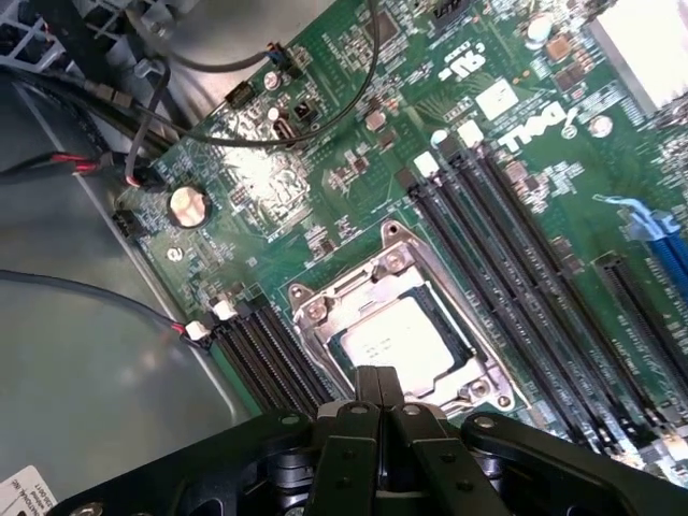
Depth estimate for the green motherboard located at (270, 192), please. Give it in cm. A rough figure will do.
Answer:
About 20 cm
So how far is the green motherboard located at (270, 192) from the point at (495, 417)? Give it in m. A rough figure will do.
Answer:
About 0.14 m
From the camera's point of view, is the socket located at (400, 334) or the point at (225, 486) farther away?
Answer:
The socket located at (400, 334)
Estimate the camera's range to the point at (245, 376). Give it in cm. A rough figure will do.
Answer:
About 22 cm
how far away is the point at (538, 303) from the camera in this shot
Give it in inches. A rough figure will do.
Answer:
About 7 in
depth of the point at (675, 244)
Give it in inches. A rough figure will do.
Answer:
About 6 in
